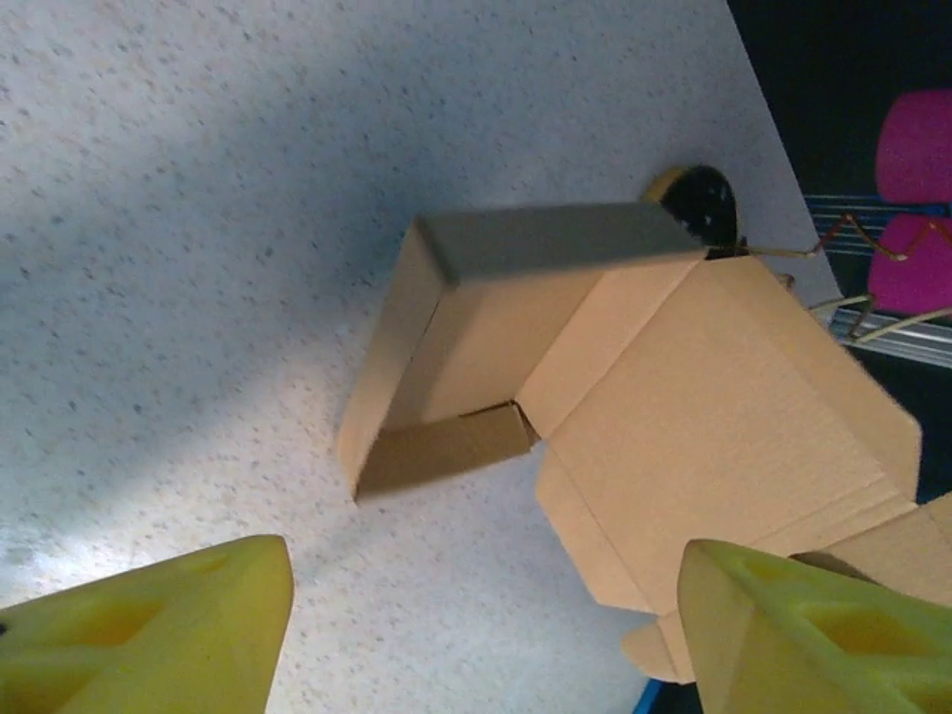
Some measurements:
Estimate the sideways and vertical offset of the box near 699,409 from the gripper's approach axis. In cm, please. right: 11.0 / down: 8.7
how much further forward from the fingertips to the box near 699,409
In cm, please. 18.7
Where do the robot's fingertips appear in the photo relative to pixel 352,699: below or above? above
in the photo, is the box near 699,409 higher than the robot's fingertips yes
